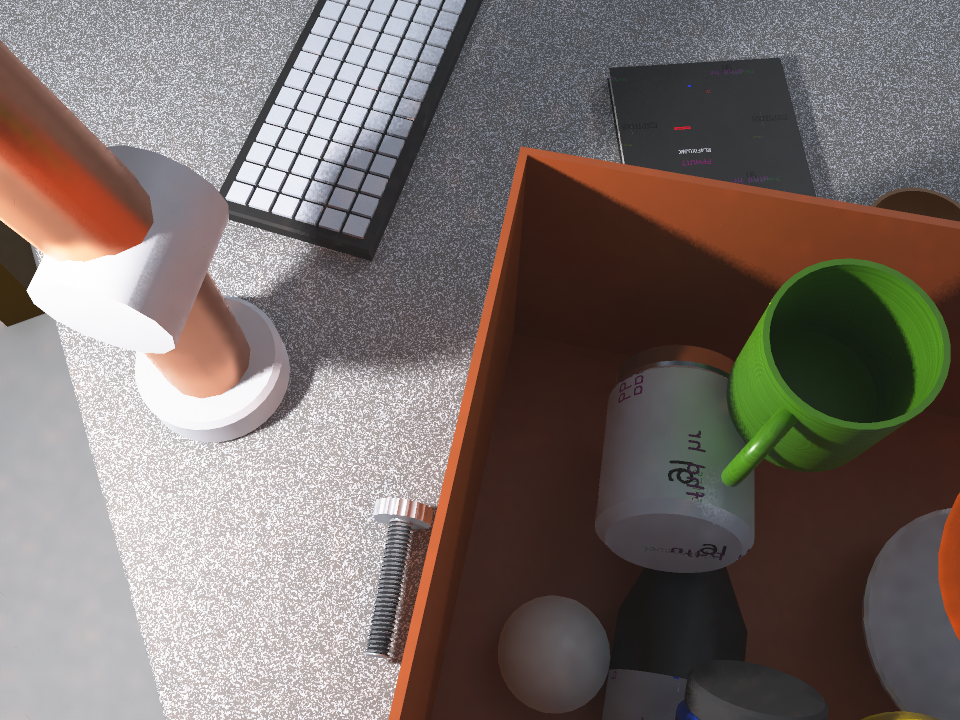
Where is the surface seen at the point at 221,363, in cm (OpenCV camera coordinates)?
(-16.4, 0.2, 57.8)

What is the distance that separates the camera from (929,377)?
1.372 feet

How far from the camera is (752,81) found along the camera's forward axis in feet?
2.42

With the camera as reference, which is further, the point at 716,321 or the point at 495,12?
the point at 495,12

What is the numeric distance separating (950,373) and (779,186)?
0.648ft

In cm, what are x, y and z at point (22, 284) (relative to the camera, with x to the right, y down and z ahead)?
(-63.5, -10.5, 126.6)

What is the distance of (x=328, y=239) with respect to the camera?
2.233 feet

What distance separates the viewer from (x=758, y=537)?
603 mm

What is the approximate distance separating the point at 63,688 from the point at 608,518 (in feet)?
3.08

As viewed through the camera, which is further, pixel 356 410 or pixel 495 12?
pixel 495 12

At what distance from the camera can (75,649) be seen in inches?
45.61

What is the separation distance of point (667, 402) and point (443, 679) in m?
0.23

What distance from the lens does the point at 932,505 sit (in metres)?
0.61

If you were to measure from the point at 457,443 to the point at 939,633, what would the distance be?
0.37m

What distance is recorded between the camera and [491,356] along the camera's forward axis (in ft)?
1.58

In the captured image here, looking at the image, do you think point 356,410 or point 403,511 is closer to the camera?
point 403,511

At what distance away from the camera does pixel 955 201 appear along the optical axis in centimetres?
68.2
